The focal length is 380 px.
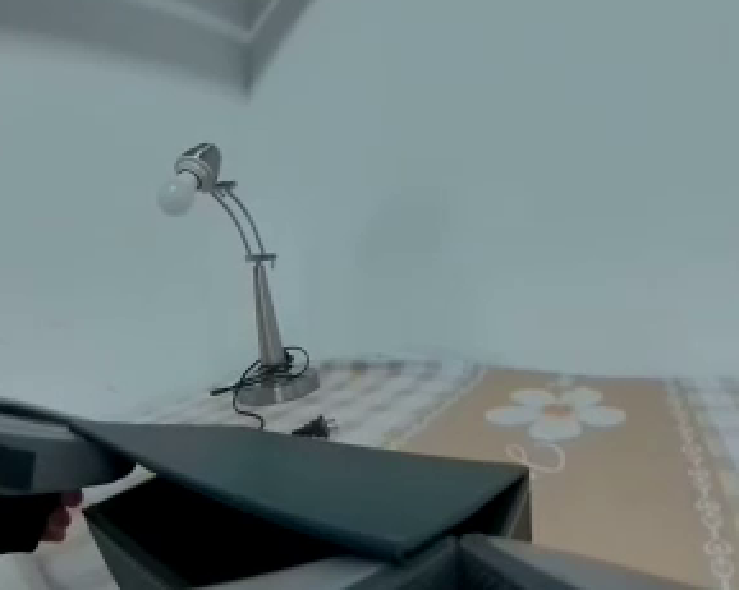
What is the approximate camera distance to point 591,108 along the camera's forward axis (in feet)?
1.73

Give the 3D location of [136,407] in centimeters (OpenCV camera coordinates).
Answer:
(-46.7, 20.7, 71.2)

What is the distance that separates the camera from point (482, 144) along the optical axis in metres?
0.64

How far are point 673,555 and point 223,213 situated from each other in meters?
1.00

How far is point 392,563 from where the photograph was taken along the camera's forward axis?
0.08 m

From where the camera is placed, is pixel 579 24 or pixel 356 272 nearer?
pixel 579 24

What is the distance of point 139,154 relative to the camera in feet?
2.51

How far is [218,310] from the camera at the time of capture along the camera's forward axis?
892 mm

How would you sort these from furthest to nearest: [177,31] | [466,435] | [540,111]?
[177,31], [540,111], [466,435]

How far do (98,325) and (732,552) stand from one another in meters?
0.92

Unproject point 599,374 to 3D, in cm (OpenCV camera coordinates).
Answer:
(37.7, 12.6, 54.8)

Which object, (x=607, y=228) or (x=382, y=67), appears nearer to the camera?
(x=607, y=228)

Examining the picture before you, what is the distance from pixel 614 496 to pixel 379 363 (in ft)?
1.78

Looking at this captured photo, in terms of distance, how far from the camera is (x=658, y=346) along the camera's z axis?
491mm

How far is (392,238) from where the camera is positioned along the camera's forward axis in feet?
2.49

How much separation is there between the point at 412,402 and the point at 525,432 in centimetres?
20.0

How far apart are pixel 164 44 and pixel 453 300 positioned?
0.87m

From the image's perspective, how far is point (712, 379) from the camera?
42.8 centimetres

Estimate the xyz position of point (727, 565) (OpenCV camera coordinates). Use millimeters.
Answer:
(212, 164, 134)

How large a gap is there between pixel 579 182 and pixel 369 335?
501 millimetres

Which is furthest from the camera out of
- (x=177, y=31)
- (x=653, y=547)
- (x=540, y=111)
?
(x=177, y=31)

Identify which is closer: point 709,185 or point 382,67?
point 709,185

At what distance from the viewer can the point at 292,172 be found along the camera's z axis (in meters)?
0.90
